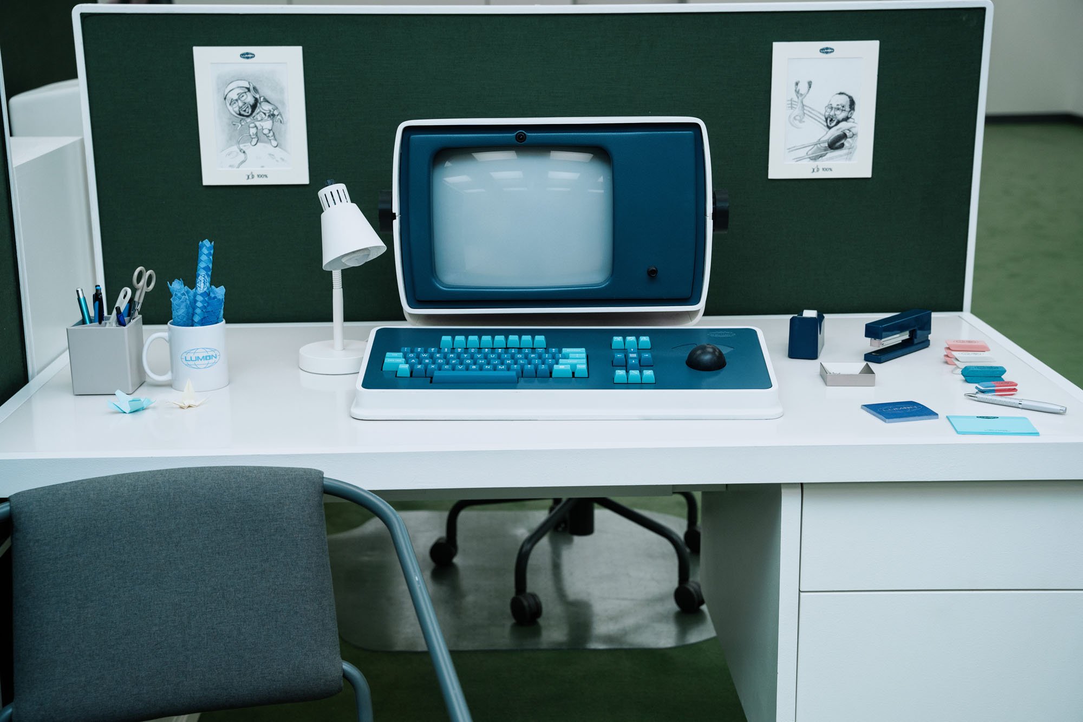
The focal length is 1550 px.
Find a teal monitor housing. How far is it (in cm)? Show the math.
Pixel: (553, 217)
Opposite edges: (393, 217), (713, 219)
Size in pixels = sqrt((713 - 393)**2 + (219 - 217)**2) = 320 px
True size ~ 48.6 cm
Distance from the camera = focal length * true size / size in pixels = 1550 * 48.6 / 320 = 235.4 cm
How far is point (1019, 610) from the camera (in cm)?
209.2
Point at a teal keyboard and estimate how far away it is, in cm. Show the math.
Pixel: (562, 375)
Opposite edges: (360, 375), (773, 378)
Size in pixels = sqrt((773 - 360)**2 + (378 - 375)**2) = 413 px
True size ~ 57.4 cm
Distance from the camera = focal length * true size / size in pixels = 1550 * 57.4 / 413 = 215.4 cm
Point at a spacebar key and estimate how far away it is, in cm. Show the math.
Pixel: (474, 377)
Opposite edges: (432, 376), (517, 377)
Size in pixels = sqrt((517 - 432)**2 + (377 - 376)**2) = 85 px
True size ~ 11.8 cm
Distance from the camera = focal length * true size / size in pixels = 1550 * 11.8 / 85 = 215.2 cm
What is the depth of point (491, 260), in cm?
237.6
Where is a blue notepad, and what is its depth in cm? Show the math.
Pixel: (993, 425)
Opposite edges: (947, 420), (1036, 429)
Size in pixels = sqrt((1036 - 947)**2 + (429 - 420)**2) = 89 px
True size ~ 11.8 cm
Distance from the camera = focal length * true size / size in pixels = 1550 * 11.8 / 89 = 205.5 cm
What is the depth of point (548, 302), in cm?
237.8
